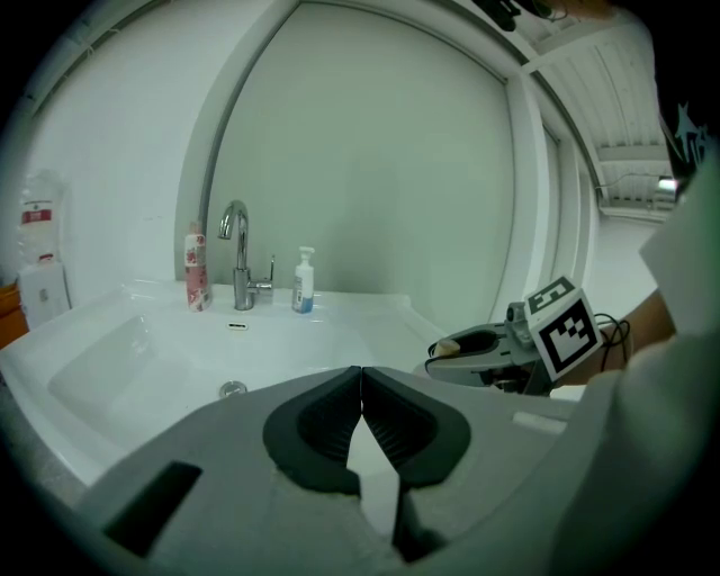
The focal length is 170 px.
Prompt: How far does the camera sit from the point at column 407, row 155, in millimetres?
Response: approx. 595 mm

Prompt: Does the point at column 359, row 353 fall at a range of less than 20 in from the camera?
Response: yep

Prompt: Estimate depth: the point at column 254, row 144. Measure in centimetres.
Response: approx. 45.1 cm

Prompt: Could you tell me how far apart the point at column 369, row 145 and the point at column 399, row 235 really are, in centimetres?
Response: approx. 38.3 cm

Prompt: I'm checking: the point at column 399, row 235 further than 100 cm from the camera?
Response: nope

